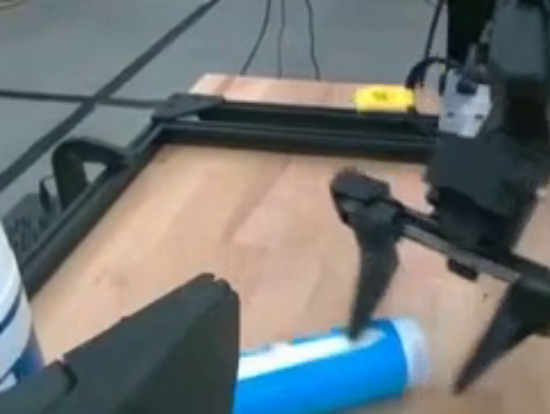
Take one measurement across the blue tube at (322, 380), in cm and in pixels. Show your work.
Actual span: about 4.6 cm
Edge pixels: (311, 336), (331, 413)
Span in the image = sqrt((331 - 311)^2 + (413 - 336)^2) = 80 px
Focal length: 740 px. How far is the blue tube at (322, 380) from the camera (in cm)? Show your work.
Depth = focal length * actual span / span in the image = 740 * 4.6 / 80 = 42.5 cm
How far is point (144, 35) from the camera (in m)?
3.421
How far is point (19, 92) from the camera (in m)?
2.887
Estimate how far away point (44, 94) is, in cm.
286.7
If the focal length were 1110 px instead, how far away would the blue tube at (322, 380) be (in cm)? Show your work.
Depth = focal length * actual span / span in the image = 1110 * 4.6 / 80 = 63.8 cm
